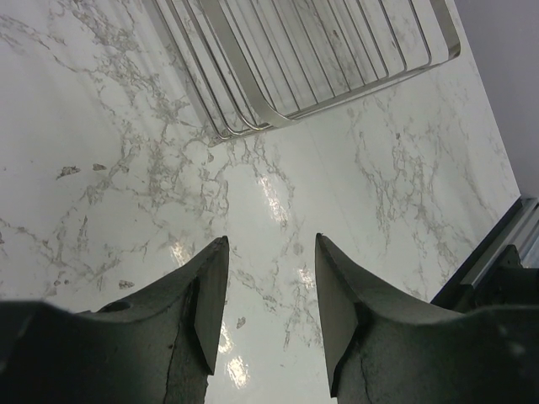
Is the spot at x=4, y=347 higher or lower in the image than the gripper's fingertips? Lower.
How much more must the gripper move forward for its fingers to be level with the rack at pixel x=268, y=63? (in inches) 10.3 inches.
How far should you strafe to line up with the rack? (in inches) Left 0.2 inches.
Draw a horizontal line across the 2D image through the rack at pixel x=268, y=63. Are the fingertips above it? No.
